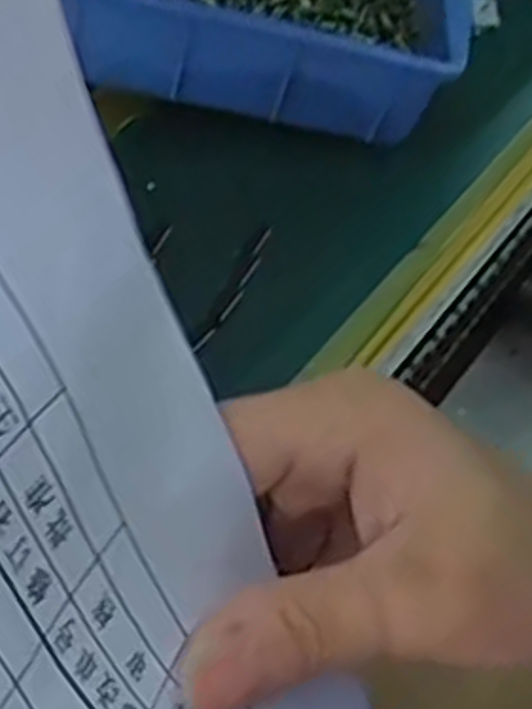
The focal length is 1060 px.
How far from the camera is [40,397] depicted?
0.165m

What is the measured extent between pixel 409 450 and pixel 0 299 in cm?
9.3

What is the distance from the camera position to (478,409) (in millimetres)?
564

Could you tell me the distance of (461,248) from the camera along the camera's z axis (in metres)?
0.457

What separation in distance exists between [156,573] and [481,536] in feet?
0.214

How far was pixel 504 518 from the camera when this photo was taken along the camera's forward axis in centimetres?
21.6

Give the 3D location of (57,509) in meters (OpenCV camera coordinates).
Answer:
(-0.034, 0.025, 0.170)

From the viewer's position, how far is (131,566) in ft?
0.620

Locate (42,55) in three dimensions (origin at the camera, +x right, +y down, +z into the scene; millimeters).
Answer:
(-33, -44, 158)

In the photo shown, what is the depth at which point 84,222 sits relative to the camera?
0.171 m

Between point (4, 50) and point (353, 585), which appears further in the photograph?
point (353, 585)

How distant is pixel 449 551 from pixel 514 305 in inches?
15.36

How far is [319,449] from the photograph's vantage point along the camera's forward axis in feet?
0.694

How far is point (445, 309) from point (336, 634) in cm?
26.9

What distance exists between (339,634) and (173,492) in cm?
4.3

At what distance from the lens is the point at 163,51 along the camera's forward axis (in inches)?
18.24

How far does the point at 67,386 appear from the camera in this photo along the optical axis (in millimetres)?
169

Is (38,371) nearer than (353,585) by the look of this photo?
Yes

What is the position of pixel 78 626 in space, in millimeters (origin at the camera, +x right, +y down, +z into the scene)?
(-31, 46, 177)

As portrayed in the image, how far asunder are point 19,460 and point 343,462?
0.242ft
